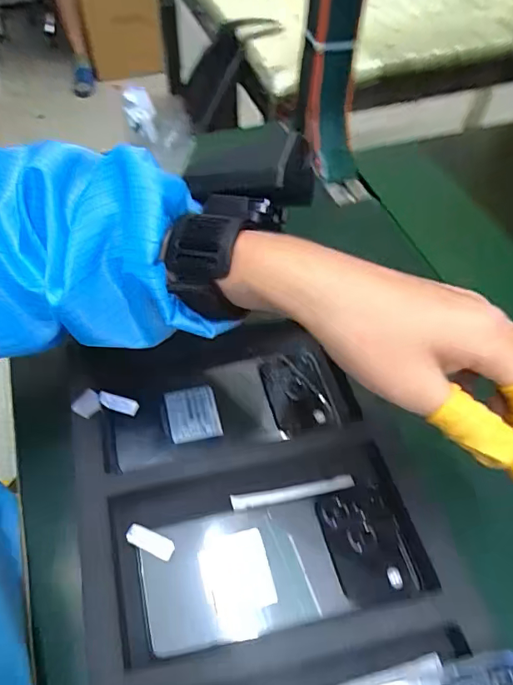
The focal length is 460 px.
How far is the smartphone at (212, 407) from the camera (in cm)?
34.1
